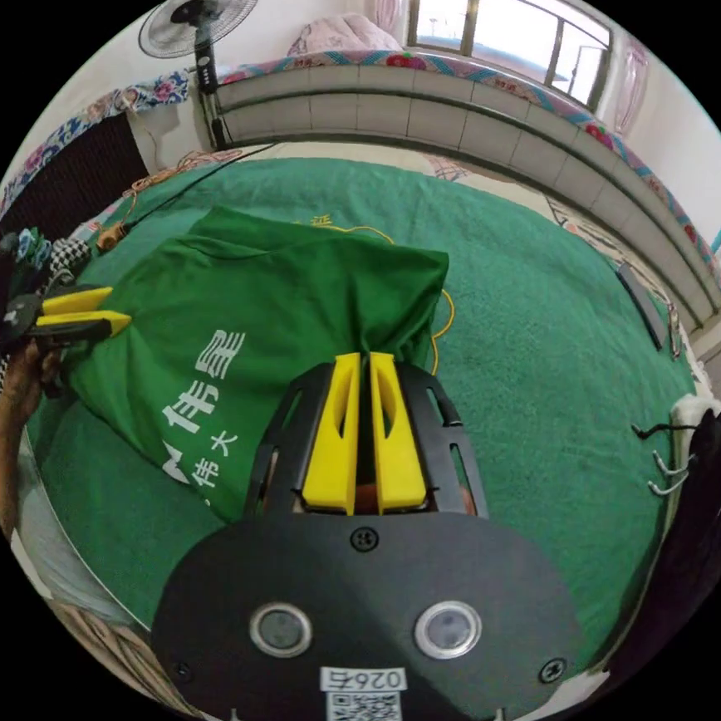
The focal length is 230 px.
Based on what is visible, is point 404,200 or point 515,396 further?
point 404,200

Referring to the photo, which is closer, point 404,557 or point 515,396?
point 404,557

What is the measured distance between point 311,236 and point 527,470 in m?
0.334

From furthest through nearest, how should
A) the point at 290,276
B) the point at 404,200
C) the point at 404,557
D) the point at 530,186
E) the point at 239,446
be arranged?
the point at 530,186
the point at 404,200
the point at 290,276
the point at 239,446
the point at 404,557

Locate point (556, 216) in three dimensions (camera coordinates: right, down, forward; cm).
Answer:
(48.1, -36.0, 38.4)

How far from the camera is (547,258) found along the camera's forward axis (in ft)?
0.910

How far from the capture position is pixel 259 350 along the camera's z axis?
0.201m

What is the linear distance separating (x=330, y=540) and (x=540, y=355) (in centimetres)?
26.3

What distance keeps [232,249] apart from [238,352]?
0.152 meters

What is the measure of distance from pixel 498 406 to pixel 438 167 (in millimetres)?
583

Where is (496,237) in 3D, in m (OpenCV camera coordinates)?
(0.203, -0.186, 0.288)

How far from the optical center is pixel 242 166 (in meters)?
0.407

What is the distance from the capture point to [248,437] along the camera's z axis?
171 millimetres

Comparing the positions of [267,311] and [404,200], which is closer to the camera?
[267,311]

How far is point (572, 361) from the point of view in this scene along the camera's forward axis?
20.5cm

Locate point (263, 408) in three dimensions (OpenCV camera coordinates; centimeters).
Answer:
(-8.0, 3.9, 18.3)

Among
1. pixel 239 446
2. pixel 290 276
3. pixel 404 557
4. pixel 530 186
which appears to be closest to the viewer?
pixel 404 557

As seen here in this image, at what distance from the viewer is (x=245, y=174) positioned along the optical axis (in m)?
0.381

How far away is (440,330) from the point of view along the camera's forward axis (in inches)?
8.61

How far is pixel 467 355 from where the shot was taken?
0.679 ft

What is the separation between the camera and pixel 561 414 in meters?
0.180

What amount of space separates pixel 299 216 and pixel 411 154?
0.436 metres

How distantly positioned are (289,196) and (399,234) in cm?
21.2
